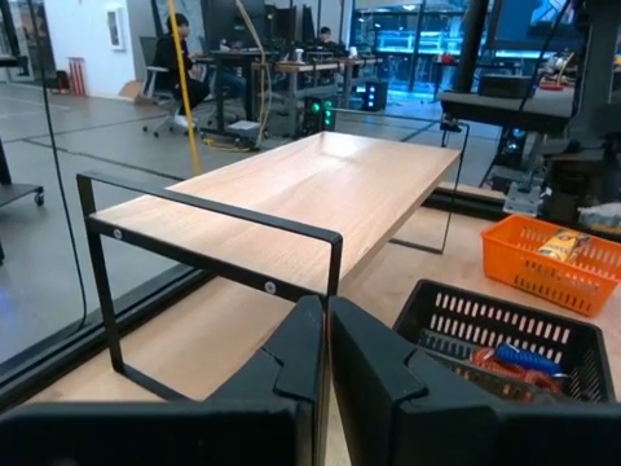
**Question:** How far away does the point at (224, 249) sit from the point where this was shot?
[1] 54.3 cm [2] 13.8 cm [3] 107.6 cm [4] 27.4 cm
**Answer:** 4

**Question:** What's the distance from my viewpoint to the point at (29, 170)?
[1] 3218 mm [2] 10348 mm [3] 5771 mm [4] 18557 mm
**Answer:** 1

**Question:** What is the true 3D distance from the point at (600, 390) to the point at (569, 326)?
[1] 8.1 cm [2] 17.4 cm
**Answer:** 1

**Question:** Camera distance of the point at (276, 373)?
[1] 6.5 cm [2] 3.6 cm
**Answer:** 1

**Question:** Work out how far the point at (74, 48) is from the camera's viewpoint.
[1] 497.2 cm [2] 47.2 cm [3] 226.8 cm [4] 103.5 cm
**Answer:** 1

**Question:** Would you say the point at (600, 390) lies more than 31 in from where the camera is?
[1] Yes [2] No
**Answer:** 2

